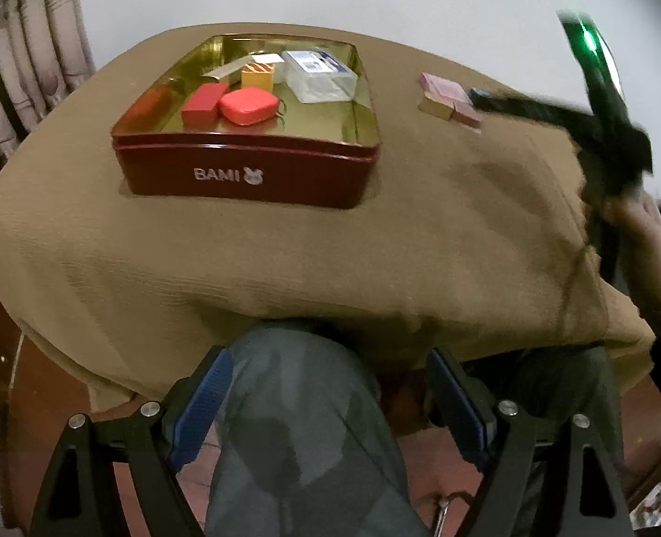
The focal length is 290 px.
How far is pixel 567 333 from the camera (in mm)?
185

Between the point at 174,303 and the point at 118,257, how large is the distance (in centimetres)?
5.0

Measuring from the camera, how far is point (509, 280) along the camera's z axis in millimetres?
191

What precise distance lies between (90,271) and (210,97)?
0.595 feet

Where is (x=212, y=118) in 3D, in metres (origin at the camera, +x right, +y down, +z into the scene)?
(-0.103, -0.130, 0.211)

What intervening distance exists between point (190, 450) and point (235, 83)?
1.062 feet

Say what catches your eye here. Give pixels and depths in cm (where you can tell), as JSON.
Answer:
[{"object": "orange box", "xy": [258, 75], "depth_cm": 22.4}, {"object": "red box", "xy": [202, 105], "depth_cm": 20.5}, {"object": "pink box", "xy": [448, 96], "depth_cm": 29.2}, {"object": "round-cornered red case", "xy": [248, 105], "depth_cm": 20.9}, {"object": "dark red tin", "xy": [248, 175], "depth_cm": 16.3}, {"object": "clear plastic box", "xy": [320, 75]}]

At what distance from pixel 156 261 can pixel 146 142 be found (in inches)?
2.93

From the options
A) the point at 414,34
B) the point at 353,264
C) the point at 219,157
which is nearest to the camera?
the point at 219,157

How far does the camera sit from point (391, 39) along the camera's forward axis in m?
0.45

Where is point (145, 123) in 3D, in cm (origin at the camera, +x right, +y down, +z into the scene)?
(-14.6, -11.5, 17.2)

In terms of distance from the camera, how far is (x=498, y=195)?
0.777 feet

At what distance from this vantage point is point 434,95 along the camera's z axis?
28.3 cm

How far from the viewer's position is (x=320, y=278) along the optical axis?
0.17 metres

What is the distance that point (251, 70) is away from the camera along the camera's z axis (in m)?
0.22

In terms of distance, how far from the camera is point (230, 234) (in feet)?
0.56

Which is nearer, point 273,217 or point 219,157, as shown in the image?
point 219,157

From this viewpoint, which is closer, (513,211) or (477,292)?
(477,292)
